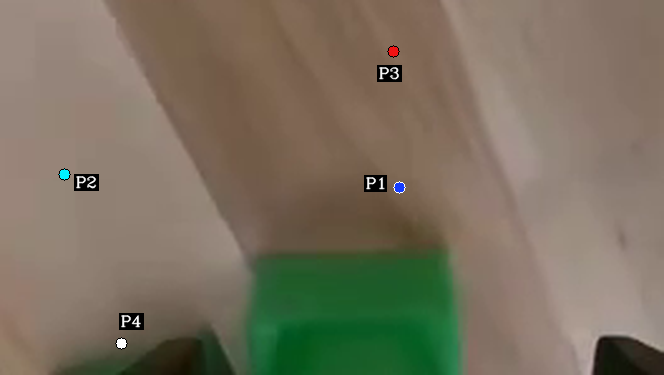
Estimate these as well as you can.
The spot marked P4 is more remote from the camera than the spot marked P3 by 2.4 cm.
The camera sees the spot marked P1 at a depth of 12.8 cm.
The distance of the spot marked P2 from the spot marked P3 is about 5.6 cm.
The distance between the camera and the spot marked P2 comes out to 13.0 cm.
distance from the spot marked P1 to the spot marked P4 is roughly 5.7 cm
